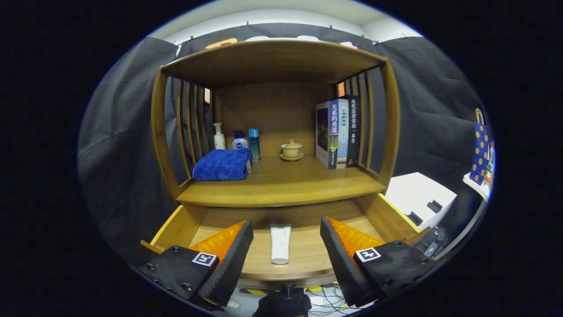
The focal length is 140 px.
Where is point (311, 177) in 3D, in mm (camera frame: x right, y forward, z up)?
(78, 434, -47)

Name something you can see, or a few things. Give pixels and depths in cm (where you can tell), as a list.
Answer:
- white box (417, 195)
- dotted bag (480, 152)
- white tube (279, 243): 29.1 cm
- saucer (291, 159): 60.3 cm
- top shelf (272, 57): 31.9 cm
- wooden drawer (176, 226): 24.5 cm

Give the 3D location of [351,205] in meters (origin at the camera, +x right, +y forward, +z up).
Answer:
(0.223, 0.437, -0.160)

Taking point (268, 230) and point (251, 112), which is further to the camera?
point (251, 112)

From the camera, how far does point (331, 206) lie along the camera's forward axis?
1.460ft

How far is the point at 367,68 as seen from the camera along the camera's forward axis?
321 millimetres

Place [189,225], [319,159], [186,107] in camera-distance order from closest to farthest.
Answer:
[189,225], [186,107], [319,159]

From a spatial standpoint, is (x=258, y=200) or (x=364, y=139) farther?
(x=364, y=139)

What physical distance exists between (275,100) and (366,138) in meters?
0.442

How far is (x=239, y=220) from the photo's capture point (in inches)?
15.42

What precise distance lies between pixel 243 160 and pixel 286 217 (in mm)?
252

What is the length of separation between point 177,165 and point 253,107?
85.5 centimetres

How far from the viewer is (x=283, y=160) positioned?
0.621 m

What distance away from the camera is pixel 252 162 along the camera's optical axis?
61.2 centimetres

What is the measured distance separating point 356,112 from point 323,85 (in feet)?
0.963

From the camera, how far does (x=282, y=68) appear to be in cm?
42.4

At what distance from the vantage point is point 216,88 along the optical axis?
56.1 centimetres

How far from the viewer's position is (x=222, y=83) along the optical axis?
51.8cm
